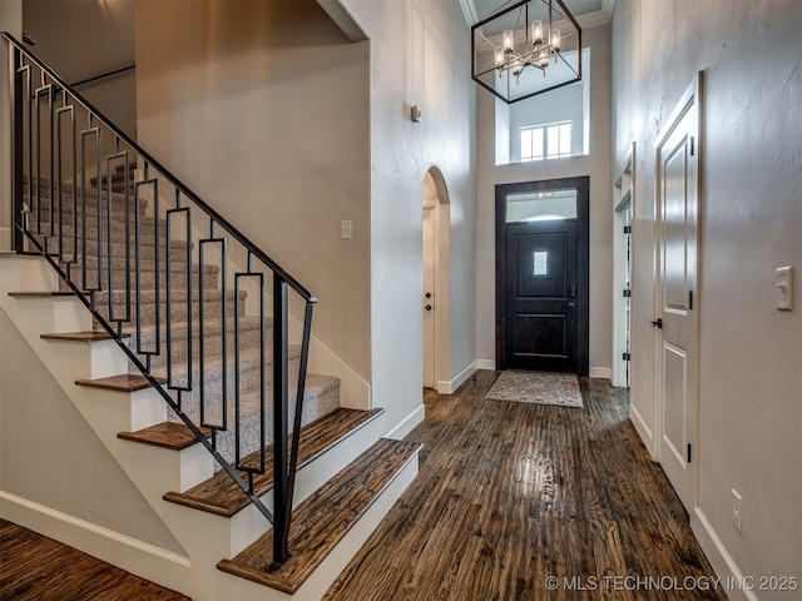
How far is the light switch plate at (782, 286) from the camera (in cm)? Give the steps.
Endpoints: (784, 266), (784, 311)
Physical size: about 13.2 cm
Size in the image = 311 - 266 = 45 px
Focal length: about 410 px
Distance = focal length * physical size / size in the image = 410 * 13.2 / 45 = 120.3 cm
